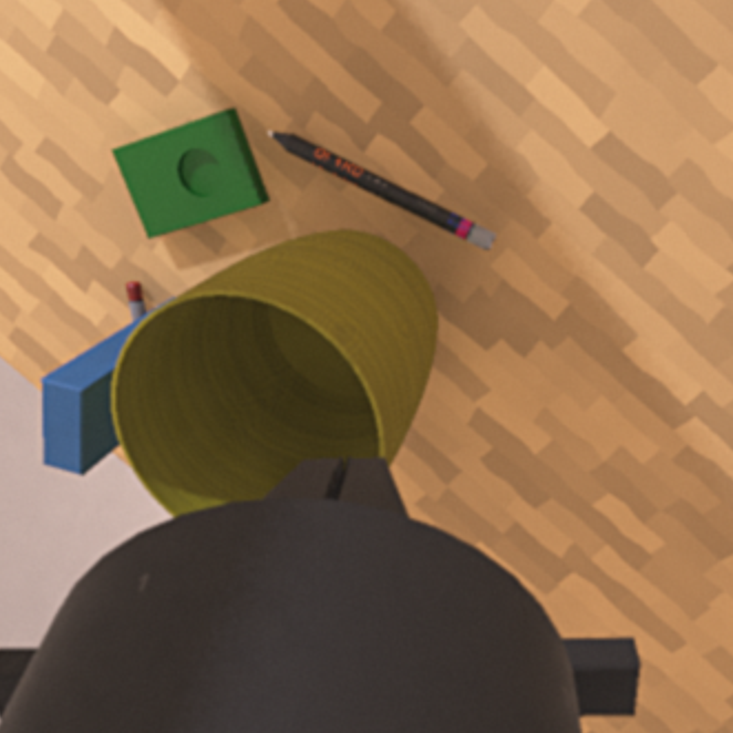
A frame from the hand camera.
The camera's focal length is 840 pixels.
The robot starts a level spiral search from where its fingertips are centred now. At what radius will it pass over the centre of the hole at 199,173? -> 0.133 m
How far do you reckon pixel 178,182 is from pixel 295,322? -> 0.081 m
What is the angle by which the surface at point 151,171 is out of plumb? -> 90°
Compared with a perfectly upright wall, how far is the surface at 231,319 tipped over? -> 6°
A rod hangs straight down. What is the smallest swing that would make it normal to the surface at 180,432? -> 89°
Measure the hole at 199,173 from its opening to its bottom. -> 0.004 m
